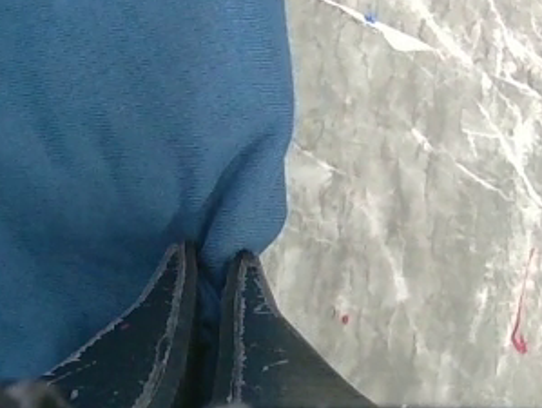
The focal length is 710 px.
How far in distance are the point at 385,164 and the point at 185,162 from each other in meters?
0.11

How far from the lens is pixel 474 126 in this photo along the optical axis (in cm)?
26.2

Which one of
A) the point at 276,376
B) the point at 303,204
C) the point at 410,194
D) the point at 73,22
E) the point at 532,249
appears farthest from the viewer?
the point at 532,249

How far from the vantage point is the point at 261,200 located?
0.15 metres

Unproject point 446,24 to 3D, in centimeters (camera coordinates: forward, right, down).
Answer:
(25.5, 6.3, -6.4)

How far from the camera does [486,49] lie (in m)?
0.27

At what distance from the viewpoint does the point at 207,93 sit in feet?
0.47

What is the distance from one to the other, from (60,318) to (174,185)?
3.9 cm

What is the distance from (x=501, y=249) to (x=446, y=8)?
0.302 feet

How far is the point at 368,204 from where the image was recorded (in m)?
0.24

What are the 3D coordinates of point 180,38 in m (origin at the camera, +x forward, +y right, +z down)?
(0.142, -0.018, -0.033)

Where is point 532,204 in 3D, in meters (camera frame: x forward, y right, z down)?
(0.279, 0.101, 0.000)

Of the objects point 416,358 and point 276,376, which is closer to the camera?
point 276,376

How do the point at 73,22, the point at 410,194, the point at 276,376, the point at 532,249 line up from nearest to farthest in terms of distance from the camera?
the point at 276,376
the point at 73,22
the point at 410,194
the point at 532,249

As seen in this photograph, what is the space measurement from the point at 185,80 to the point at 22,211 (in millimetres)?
44

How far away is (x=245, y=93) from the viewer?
0.14 m

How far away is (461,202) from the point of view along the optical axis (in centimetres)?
26.0

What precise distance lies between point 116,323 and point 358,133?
0.15 metres

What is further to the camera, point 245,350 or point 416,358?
point 416,358

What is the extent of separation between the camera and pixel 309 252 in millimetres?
228

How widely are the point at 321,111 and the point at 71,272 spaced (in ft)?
0.35

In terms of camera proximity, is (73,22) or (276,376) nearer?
(276,376)

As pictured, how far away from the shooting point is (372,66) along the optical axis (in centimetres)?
23.8
